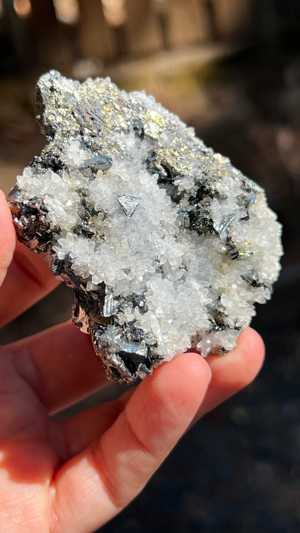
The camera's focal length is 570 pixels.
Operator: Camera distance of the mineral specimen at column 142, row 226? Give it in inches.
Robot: approximately 5.9 inches
